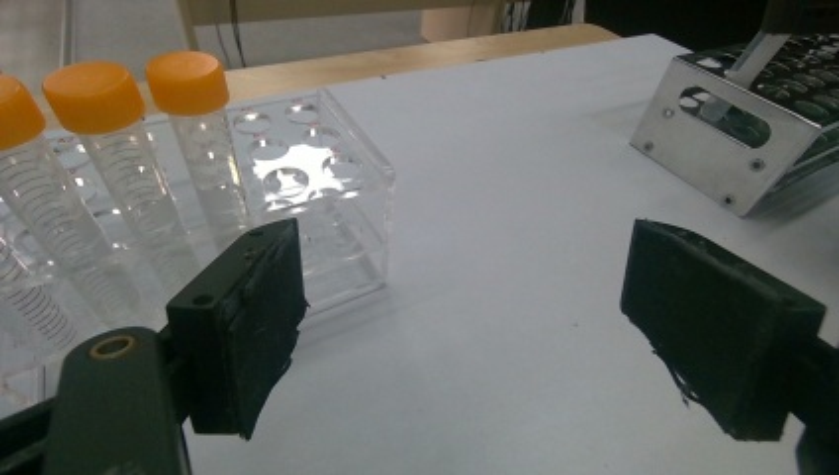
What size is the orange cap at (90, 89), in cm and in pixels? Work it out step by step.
Physical span: about 2.0 cm
Edge pixels: (82, 63), (104, 131)
Apparent span = sqrt((104 - 82)^2 + (131 - 63)^2) = 71 px
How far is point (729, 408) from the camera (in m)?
0.070
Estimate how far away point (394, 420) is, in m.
0.179
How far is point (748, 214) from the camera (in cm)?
30.3
